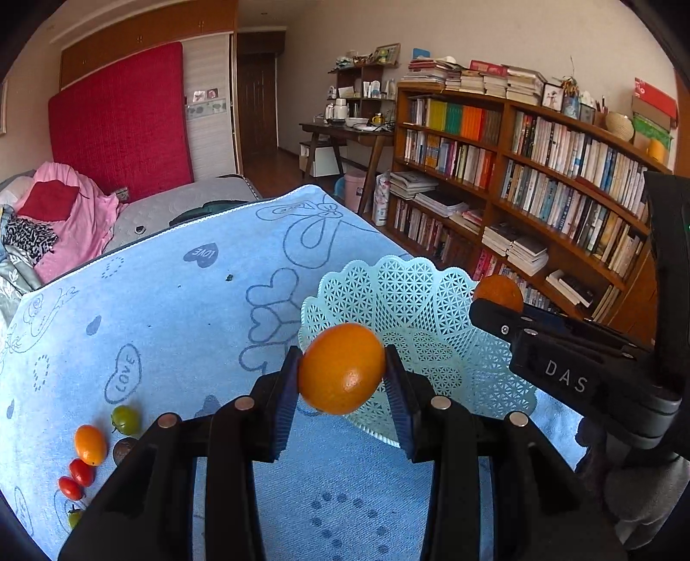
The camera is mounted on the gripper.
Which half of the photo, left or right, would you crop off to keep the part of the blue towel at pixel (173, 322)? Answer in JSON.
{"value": "right"}
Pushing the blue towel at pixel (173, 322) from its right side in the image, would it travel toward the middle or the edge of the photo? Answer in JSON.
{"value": "the edge"}
